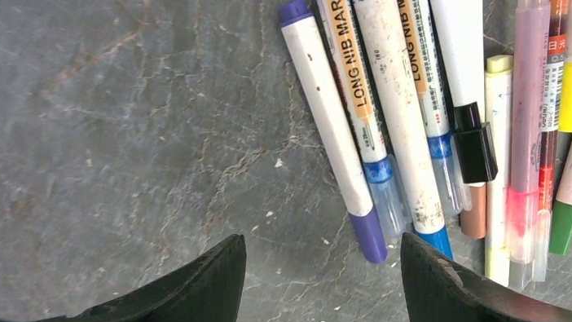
Are my finger tips less than 0.02m off from the purple cap? Format: JSON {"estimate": false}
Measure the sideways offset of the white pen from the jaws. In meters, please. Format: JSON Use signs: + is right. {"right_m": 0.006}
How far ahead, along the approach direction, is the white pen from the gripper fingers? In meters, please. Format: JSON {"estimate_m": 0.035}
